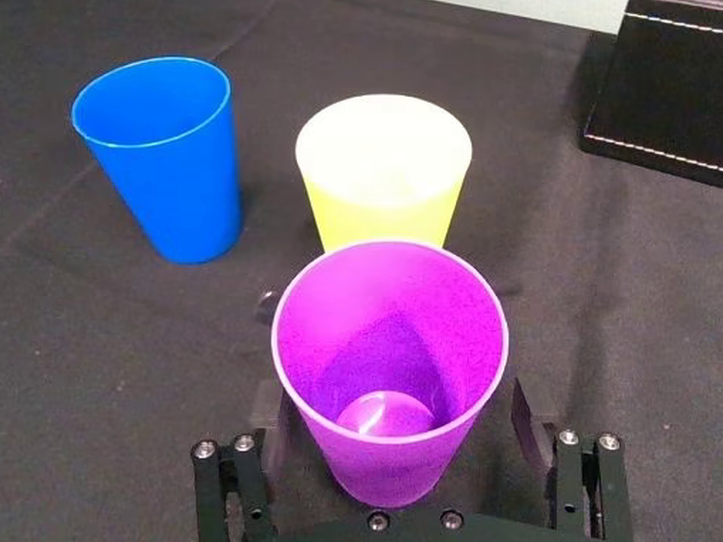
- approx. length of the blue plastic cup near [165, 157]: 9.2cm.
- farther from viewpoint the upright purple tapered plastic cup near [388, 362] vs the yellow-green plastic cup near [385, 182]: The yellow-green plastic cup.
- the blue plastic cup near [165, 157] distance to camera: 21.7cm.
